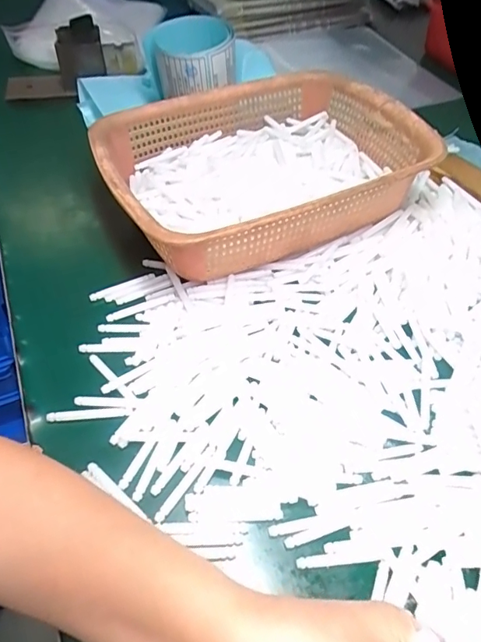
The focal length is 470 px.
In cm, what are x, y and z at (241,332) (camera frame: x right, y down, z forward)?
(0.1, 0.9, 37.6)

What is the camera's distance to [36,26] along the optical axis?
1.933 feet

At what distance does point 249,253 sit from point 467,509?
9.47 inches

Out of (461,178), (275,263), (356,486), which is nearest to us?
(356,486)

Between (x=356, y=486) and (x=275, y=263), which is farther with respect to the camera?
(x=275, y=263)

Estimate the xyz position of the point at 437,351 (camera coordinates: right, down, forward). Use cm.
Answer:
(15.9, 2.5, 37.8)

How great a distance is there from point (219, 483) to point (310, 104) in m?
0.420

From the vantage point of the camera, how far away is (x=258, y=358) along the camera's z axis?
0.365 m

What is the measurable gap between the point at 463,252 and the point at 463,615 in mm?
289

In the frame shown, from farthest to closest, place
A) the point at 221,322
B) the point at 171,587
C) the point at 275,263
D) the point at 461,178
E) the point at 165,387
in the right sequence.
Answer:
the point at 461,178 → the point at 275,263 → the point at 221,322 → the point at 165,387 → the point at 171,587

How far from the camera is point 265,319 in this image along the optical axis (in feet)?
1.274

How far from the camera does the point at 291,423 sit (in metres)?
0.335

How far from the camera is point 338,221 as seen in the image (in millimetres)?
413

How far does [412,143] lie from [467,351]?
7.92 inches

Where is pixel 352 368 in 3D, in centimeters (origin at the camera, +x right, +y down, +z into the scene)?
(8.7, 3.7, 36.4)

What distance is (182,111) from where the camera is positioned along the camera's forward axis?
466 millimetres

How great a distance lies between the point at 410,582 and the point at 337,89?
46.2 cm

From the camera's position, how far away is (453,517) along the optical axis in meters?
0.292

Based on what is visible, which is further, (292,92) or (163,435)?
(292,92)

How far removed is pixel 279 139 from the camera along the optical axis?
48.0 centimetres

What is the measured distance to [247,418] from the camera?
0.337m

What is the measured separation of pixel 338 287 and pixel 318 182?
0.120m

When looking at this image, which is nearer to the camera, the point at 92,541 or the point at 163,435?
the point at 92,541
